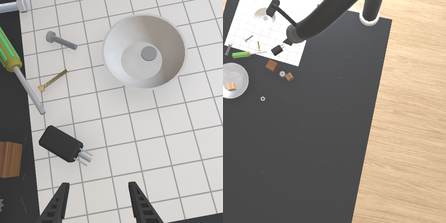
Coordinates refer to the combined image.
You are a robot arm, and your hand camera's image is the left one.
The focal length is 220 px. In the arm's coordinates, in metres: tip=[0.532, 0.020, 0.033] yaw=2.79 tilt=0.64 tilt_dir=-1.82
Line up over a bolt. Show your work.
Bolt: at (53, 80)
Where the gripper would land if it went straight down: (104, 176)
Offset right in the picture ≈ -0.065 m
Offset up in the picture ≈ 0.123 m
Picture right, in the arm's axes = (cos(yaw), sin(yaw)) = (cos(2.79), sin(2.79)) = (-0.939, 0.344)
Picture up, in the arm's axes = (-sin(yaw), cos(yaw)) = (-0.344, -0.939)
Move = offset right * picture right + offset up * picture up = -0.065 * (-0.939, 0.344) + 0.123 * (-0.344, -0.939) = (0.019, -0.138) m
Target = tip + move = (0.532, 0.020) + (0.019, -0.138) = (0.551, -0.118) m
Distance to move = sqrt(0.019^2 + (-0.138)^2) = 0.139 m
Lined up to begin with (within 0.02 m)? 0.139 >= 0.02, so no
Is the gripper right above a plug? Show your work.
Plug: at (62, 145)
Where the gripper would land if it went straight down: (104, 176)
Offset right in the picture ≈ -0.046 m
Offset up in the picture ≈ 0.035 m
Picture right, in the arm's axes = (cos(yaw), sin(yaw)) = (cos(2.79), sin(2.79)) = (-0.939, 0.344)
Picture up, in the arm's axes = (-sin(yaw), cos(yaw)) = (-0.344, -0.939)
Move = offset right * picture right + offset up * picture up = -0.046 * (-0.939, 0.344) + 0.035 * (-0.344, -0.939) = (0.031, -0.049) m
Target = tip + move = (0.532, 0.020) + (0.031, -0.049) = (0.563, -0.029) m
Distance to move = sqrt(0.031^2 + (-0.049)^2) = 0.058 m
Lined up (within 0.02 m)? 0.058 >= 0.02, so no
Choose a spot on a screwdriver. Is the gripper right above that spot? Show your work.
Screwdriver: at (9, 58)
Where the gripper would land if it went straight down: (104, 176)
Offset right in the picture ≈ -0.121 m
Offset up in the picture ≈ 0.149 m
Picture right, in the arm's axes = (cos(yaw), sin(yaw)) = (cos(2.79), sin(2.79)) = (-0.939, 0.344)
Picture up, in the arm's axes = (-sin(yaw), cos(yaw)) = (-0.344, -0.939)
Move = offset right * picture right + offset up * picture up = -0.121 * (-0.939, 0.344) + 0.149 * (-0.344, -0.939) = (0.062, -0.182) m
Target = tip + move = (0.532, 0.020) + (0.062, -0.182) = (0.594, -0.162) m
Distance to move = sqrt(0.062^2 + (-0.182)^2) = 0.192 m
Lined up (within 0.02 m)? 0.192 >= 0.02, so no
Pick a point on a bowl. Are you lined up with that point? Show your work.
Bowl: at (131, 45)
Where the gripper would land if it went straight down: (104, 176)
Offset right in the picture ≈ 0.039 m
Offset up in the picture ≈ 0.171 m
Picture right, in the arm's axes = (cos(yaw), sin(yaw)) = (cos(2.79), sin(2.79)) = (-0.939, 0.344)
Picture up, in the arm's axes = (-sin(yaw), cos(yaw)) = (-0.344, -0.939)
Move = offset right * picture right + offset up * picture up = 0.039 * (-0.939, 0.344) + 0.171 * (-0.344, -0.939) = (-0.095, -0.147) m
Target = tip + move = (0.532, 0.020) + (-0.095, -0.147) = (0.437, -0.127) m
Distance to move = sqrt((-0.095)^2 + (-0.147)^2) = 0.175 m
Lined up (within 0.02 m)? 0.175 >= 0.02, so no
